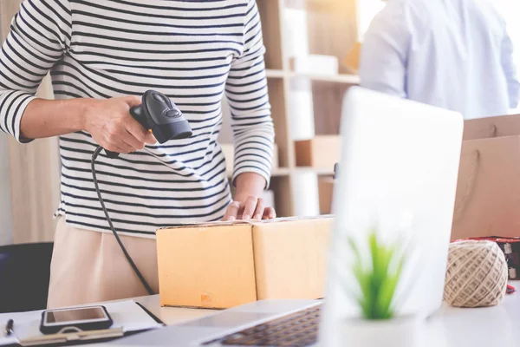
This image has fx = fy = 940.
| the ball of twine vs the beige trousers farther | The beige trousers |
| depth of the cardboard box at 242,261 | 4 ft |
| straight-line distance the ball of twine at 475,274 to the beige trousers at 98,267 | 2 ft |
